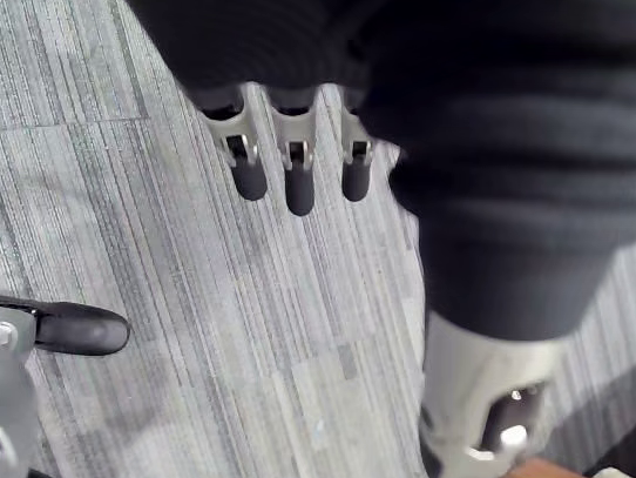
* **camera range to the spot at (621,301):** 1.125 m
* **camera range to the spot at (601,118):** 0.047 m
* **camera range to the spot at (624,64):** 0.044 m
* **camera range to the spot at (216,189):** 0.593 m
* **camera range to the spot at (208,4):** 0.062 m
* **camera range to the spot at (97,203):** 0.523 m
